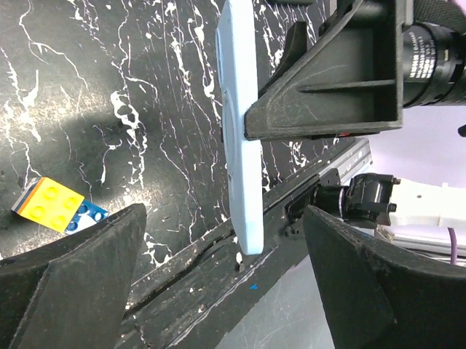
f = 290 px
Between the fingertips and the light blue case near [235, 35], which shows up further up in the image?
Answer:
the light blue case near [235, 35]
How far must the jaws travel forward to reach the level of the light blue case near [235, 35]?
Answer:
about 0.065 meters
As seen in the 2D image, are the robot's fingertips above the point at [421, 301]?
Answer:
yes
